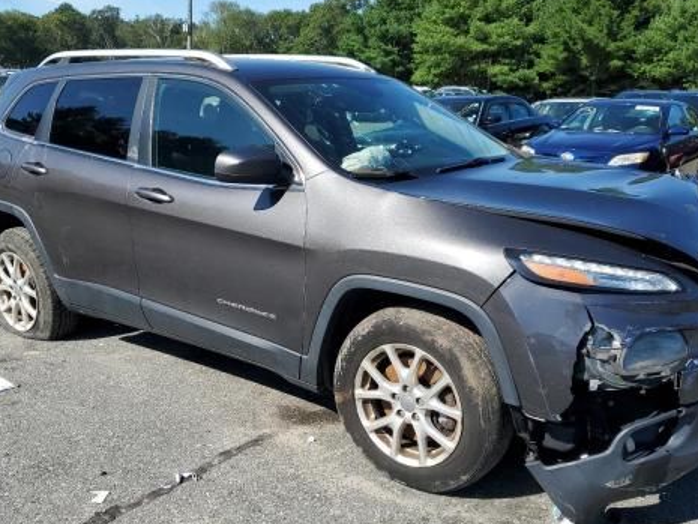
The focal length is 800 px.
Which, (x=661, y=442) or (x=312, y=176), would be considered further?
(x=312, y=176)

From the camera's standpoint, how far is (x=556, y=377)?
2.86 m

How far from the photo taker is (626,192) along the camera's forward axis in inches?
133

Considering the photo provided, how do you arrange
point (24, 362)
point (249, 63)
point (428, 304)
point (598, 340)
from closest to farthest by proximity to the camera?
point (598, 340) < point (428, 304) < point (249, 63) < point (24, 362)

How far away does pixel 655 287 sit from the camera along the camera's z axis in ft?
9.56

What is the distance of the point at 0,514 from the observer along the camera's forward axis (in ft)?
10.6

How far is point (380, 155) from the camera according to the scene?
369 centimetres

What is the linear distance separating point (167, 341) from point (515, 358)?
10.1ft

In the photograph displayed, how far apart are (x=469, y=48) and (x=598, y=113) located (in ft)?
131

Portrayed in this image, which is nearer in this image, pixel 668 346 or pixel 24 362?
pixel 668 346

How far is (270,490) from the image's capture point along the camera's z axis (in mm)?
3460

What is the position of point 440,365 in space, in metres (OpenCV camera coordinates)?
(0.37, 0.41, 3.18)

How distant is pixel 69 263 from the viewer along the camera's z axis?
474 centimetres

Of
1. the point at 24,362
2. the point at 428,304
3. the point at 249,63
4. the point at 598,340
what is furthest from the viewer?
the point at 24,362

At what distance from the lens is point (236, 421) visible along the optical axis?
164 inches

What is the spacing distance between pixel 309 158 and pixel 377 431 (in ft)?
4.12

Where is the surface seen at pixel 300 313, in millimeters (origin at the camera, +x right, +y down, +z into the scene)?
(-218, 231, 3615)

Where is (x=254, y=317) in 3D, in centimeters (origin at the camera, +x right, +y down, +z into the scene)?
(-45, 27, 381)

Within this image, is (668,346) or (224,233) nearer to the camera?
(668,346)

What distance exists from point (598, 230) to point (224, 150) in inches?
71.2

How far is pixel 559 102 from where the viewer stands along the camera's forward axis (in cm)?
1907

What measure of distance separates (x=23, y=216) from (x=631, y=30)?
47.0 metres

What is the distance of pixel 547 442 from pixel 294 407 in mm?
1686
